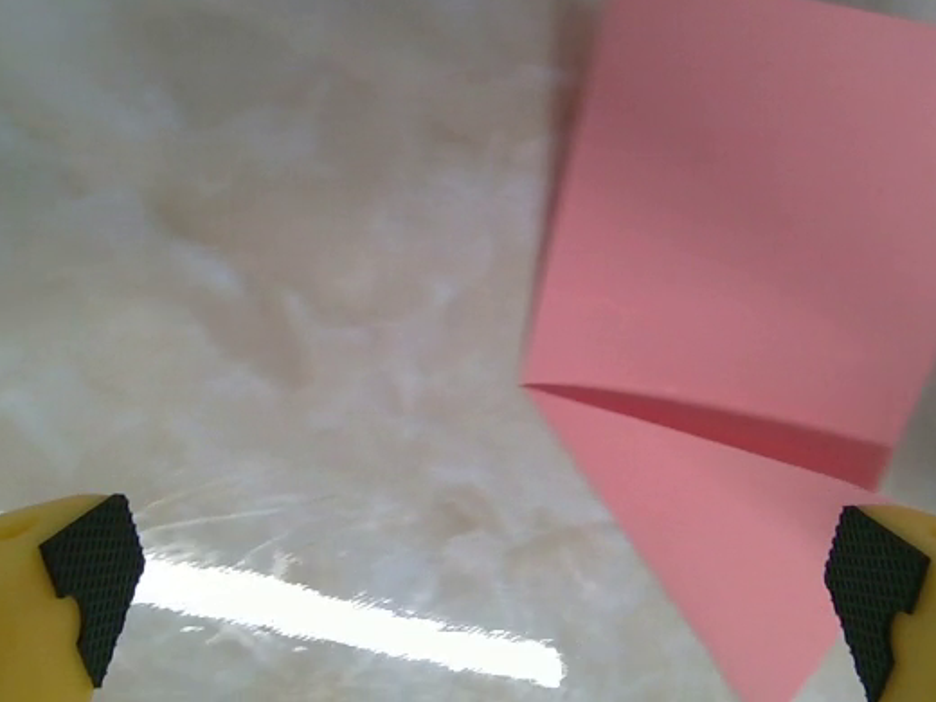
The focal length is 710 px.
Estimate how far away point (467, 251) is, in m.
0.163
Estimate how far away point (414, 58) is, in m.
0.154
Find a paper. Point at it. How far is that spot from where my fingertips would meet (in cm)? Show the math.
Where the fingertips would meet: at (483, 536), depth: about 9.4 cm
Paper: at (791, 171), depth: about 16.0 cm
Forward = object depth - fingertip depth = 16.0 - 9.4 = 6.6 cm
Right of the fingertips: about 7.0 cm
Down from the fingertips: about -5.8 cm
Distance = sqrt(forward^2 + right^2 + down^2) = sqrt(6.6^2 + 7.0^2 + (-5.8)^2) = 11.2 cm
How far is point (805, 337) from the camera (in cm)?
17.1
